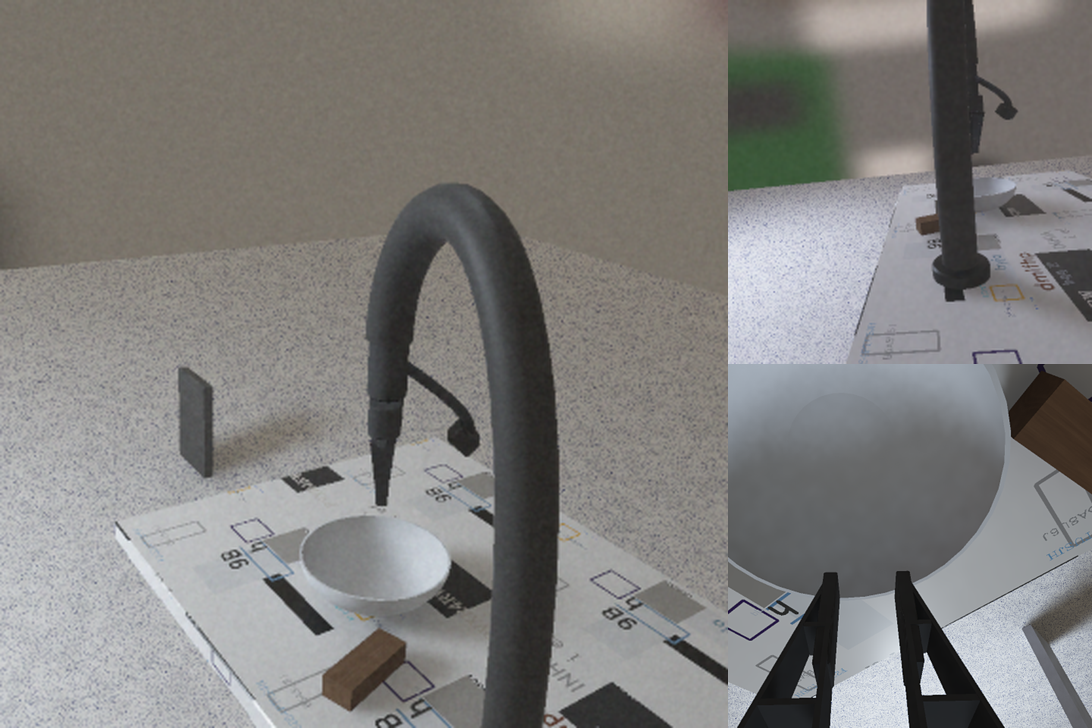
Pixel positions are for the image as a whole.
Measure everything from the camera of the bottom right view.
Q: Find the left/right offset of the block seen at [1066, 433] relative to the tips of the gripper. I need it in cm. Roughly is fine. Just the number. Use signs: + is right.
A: +13
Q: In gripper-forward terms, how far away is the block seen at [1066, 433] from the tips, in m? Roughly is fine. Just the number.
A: 0.12
